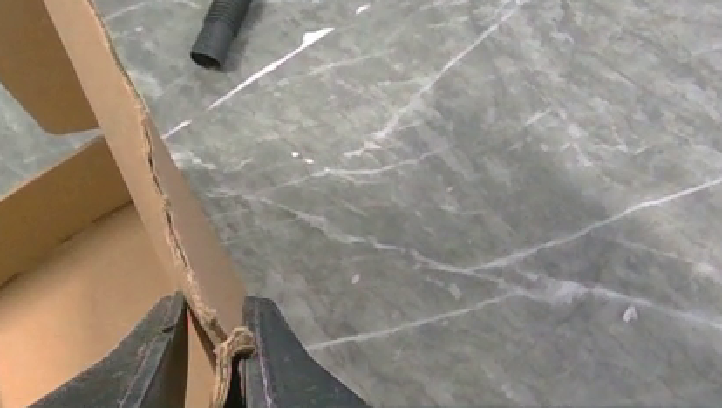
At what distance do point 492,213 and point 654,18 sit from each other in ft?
0.518

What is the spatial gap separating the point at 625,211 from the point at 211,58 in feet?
0.894

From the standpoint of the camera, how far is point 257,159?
0.478 m

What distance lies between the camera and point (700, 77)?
45.6 cm

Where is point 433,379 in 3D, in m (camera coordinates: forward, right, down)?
(0.399, 0.036, 0.091)

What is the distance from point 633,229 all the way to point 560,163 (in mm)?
53

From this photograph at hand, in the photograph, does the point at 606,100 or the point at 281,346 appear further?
the point at 606,100

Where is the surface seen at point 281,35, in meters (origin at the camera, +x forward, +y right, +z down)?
(0.521, -0.056, -0.116)

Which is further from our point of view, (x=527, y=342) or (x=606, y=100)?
(x=606, y=100)

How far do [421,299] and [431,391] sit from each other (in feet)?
0.166

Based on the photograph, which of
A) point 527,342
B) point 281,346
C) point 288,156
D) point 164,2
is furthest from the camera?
point 164,2

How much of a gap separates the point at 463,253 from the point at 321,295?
8.1 centimetres

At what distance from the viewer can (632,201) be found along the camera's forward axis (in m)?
0.428

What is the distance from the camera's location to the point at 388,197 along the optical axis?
0.452m

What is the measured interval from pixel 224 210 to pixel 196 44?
0.123 meters

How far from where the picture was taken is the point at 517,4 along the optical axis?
1.641 feet

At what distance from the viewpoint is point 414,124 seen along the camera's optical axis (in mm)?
471

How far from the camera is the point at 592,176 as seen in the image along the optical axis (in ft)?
1.436

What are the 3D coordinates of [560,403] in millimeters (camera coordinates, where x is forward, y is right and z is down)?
(386, 95, 98)

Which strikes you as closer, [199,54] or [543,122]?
[543,122]

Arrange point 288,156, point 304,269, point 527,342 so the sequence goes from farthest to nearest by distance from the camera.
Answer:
point 288,156 → point 304,269 → point 527,342

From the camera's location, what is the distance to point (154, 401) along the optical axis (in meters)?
0.093

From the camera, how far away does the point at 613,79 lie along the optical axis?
0.464m
